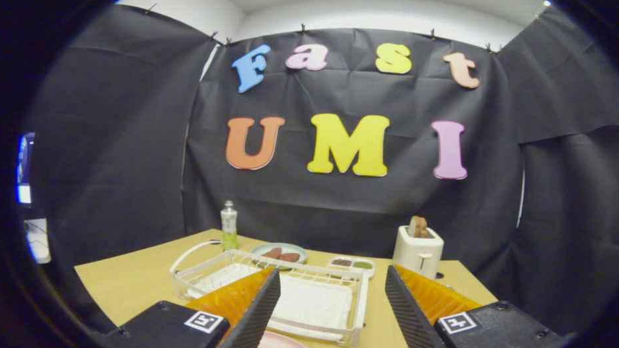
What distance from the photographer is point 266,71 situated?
1.012 m

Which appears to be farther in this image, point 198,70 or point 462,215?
point 198,70

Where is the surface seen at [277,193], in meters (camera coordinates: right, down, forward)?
(-0.148, 0.098, 0.956)

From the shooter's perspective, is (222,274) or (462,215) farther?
(462,215)

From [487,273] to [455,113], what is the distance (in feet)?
3.009

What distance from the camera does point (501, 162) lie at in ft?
2.210

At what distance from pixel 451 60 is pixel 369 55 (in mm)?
442

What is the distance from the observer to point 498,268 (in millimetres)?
619

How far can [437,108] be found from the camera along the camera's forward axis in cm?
79.6

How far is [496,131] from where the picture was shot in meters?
0.688

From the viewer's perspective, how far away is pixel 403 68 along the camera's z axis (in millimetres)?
840

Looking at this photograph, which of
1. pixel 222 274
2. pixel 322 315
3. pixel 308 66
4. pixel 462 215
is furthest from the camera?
pixel 308 66

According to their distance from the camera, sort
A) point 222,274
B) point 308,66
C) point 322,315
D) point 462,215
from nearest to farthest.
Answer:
1. point 322,315
2. point 222,274
3. point 462,215
4. point 308,66

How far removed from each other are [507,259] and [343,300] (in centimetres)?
89.8

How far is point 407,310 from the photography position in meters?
0.074

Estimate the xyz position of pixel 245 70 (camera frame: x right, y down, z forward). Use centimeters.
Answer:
(-38.0, -67.3, 102.8)

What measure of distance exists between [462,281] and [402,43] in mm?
1259

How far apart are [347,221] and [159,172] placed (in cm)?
97.2

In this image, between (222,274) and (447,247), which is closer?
(222,274)

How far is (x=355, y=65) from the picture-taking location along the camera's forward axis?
897 millimetres

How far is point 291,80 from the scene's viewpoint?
0.973 metres

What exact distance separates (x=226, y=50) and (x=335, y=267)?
152.2 centimetres

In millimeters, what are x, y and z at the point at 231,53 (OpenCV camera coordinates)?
(-533, -895, 1092)
